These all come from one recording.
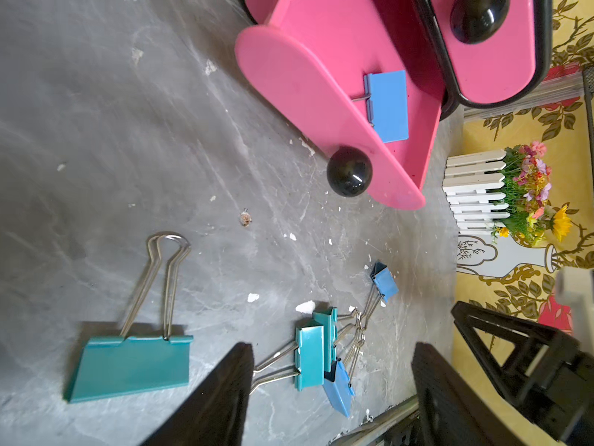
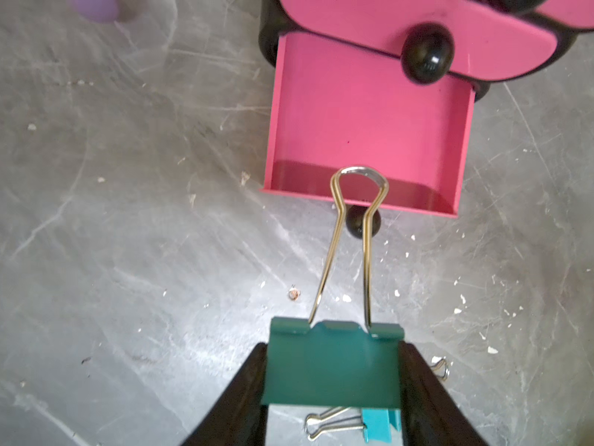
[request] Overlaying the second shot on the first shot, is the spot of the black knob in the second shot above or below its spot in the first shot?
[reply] Above.
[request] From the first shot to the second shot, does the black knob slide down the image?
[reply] No.
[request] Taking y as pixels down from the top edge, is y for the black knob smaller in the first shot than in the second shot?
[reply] No.
